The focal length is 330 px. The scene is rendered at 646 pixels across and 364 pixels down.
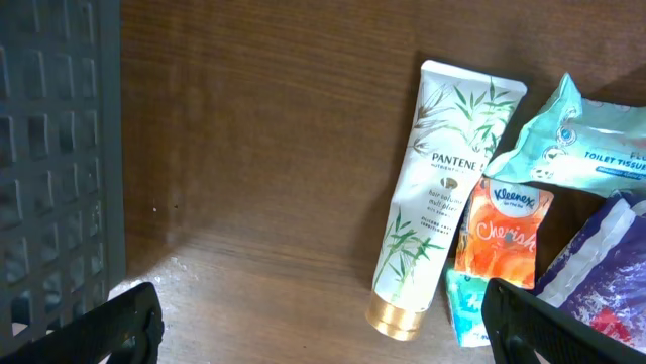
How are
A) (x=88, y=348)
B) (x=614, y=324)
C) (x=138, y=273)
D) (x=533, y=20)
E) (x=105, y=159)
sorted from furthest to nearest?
(x=138, y=273)
(x=105, y=159)
(x=533, y=20)
(x=614, y=324)
(x=88, y=348)

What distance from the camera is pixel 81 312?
264 mm

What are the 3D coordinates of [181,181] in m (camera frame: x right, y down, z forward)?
(-0.133, -0.001, 0.304)

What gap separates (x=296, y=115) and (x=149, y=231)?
186mm

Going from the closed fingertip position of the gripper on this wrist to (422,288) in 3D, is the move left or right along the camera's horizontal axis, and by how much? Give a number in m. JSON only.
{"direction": "right", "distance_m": 0.076}

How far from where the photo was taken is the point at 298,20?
0.847 ft

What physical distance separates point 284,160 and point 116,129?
151 millimetres

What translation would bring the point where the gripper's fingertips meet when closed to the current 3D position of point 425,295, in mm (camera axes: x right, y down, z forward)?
(80, 53, 157)

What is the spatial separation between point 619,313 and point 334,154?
22.7cm

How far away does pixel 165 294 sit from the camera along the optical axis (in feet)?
1.106

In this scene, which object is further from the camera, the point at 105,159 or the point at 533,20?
the point at 105,159

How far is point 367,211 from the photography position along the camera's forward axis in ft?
0.946

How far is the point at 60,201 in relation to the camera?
0.729 feet

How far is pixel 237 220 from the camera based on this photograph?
12.06 inches

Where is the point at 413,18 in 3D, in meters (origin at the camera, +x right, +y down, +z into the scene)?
(0.068, -0.125, 0.248)

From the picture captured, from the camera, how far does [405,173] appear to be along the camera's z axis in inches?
10.22

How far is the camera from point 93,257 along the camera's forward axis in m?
0.270

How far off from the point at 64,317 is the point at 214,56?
9.19 inches

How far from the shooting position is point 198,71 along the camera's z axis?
277 millimetres

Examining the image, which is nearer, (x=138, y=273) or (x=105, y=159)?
(x=105, y=159)

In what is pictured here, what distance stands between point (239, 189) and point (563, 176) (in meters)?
0.253

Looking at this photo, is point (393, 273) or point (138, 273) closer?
point (393, 273)

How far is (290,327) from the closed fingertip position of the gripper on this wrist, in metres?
0.259

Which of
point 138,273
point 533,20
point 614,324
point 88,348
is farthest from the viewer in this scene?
point 138,273

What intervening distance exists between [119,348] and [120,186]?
0.876 ft

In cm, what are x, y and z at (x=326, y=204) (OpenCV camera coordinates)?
(0.2, 1.9, 29.2)

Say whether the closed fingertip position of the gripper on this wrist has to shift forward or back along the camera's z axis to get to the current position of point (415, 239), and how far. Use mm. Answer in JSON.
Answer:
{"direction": "forward", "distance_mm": 154}
